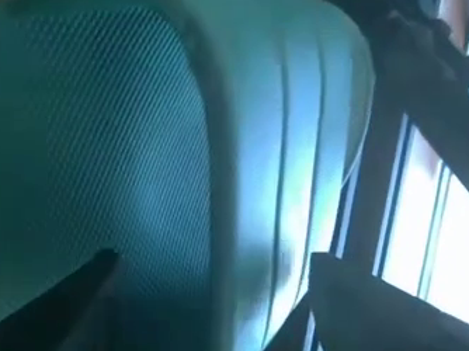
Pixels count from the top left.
Q1. Quick sanity check: is the sage green rubber slide seen at (120, 111) closer than 2 centimetres to the end effector tips? Answer yes or no.
A1. No.

